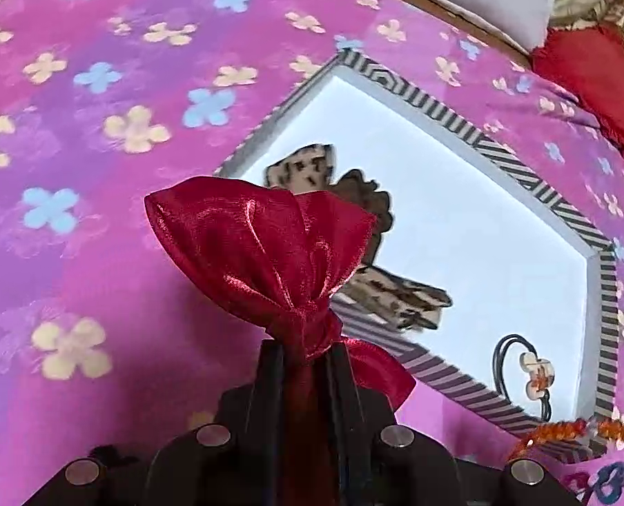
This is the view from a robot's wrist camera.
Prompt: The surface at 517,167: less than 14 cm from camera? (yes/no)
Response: no

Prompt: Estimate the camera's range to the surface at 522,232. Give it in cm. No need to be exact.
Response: approx. 36 cm

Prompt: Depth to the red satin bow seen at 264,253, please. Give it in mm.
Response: approx. 115 mm

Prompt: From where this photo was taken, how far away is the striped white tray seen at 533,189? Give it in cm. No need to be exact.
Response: approx. 36 cm

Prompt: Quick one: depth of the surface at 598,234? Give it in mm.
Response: approx. 354 mm

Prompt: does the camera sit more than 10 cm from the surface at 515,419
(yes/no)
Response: yes

